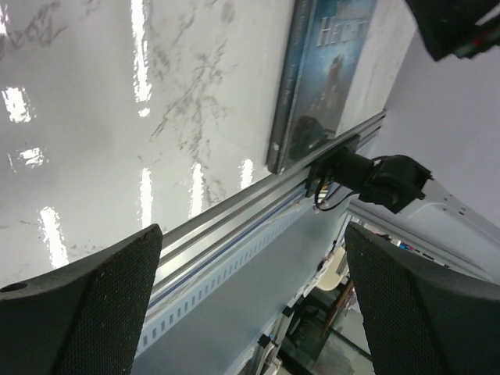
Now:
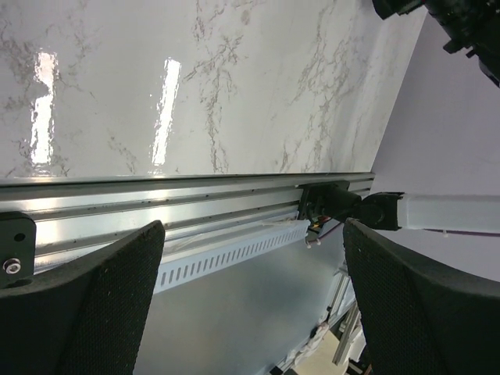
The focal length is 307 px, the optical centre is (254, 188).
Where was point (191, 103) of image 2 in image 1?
[168, 157]
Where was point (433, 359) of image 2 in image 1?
on the gripper
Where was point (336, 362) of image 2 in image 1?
[339, 273]
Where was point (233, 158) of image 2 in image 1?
[231, 182]
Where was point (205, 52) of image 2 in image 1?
[175, 89]
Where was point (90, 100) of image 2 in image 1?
[25, 228]
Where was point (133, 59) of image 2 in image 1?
[72, 151]
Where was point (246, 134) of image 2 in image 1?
[243, 151]
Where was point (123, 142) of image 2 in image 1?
[90, 242]
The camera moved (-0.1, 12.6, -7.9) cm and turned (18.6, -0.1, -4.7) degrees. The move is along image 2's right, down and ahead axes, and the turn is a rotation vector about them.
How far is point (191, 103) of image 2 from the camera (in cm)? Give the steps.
Same point in image 1: (168, 157)
Lens distortion: small
Without the rotation = (168, 157) rotated by (-18.6, 0.1, 4.7) degrees = (166, 251)
Shift in y = 251 − 103 = 148 px
Pixels from centre = 251 − 188 = 63 px
Depth = (focal length × move down − pixels from centre × move ahead) ÷ shift = (307 × 12.6 − 63 × (-7.9)) ÷ 148 = (3868.2 − (-497.7)) ÷ 148 = 4365.9 ÷ 148 = 29.5 cm
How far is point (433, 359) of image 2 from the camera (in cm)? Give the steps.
Same point in image 1: it moves with the camera, so can't triangulate
Depth by eye ≈ 7.4 cm
